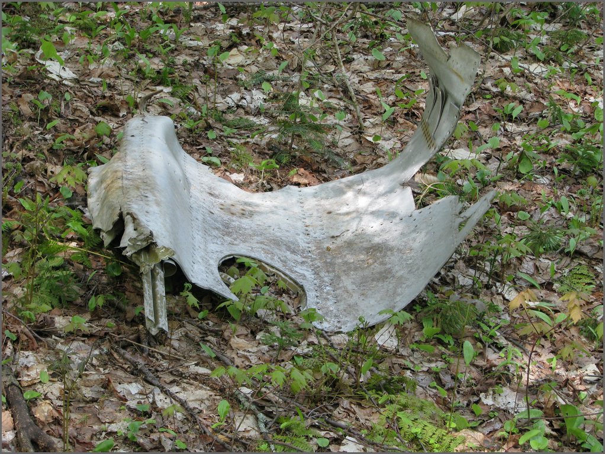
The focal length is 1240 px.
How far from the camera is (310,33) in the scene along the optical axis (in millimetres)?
14133

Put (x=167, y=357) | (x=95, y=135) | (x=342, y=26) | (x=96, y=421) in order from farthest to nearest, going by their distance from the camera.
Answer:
(x=342, y=26), (x=95, y=135), (x=167, y=357), (x=96, y=421)

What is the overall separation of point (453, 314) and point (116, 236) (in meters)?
2.06

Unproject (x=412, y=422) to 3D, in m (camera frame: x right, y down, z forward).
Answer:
(0.52, 0.93, 5.88)

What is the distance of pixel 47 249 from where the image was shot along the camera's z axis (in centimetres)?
712

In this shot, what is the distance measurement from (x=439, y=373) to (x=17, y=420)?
8.34 feet

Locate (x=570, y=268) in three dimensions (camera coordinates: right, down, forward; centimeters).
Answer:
(190, 30, 880)

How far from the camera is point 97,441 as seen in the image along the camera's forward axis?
5.36 meters

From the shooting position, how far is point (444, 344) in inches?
290

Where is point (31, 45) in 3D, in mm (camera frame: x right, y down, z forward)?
(-2659, -1783, 12156)

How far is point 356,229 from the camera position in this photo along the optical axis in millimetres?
8695

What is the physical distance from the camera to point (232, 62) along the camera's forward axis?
13.1m

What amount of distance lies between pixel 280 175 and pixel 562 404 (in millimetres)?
4638

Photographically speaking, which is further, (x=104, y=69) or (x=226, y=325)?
(x=104, y=69)

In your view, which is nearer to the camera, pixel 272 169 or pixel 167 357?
pixel 167 357

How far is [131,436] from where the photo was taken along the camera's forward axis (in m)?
5.35

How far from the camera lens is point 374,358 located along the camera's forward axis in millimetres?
6887

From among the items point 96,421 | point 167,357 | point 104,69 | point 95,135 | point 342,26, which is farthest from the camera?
point 342,26

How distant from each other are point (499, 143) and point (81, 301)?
5406mm

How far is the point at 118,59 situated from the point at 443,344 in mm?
6156

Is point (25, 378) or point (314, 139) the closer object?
point (25, 378)

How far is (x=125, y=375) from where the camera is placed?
6.18m

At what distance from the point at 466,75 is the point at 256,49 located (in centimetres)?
594
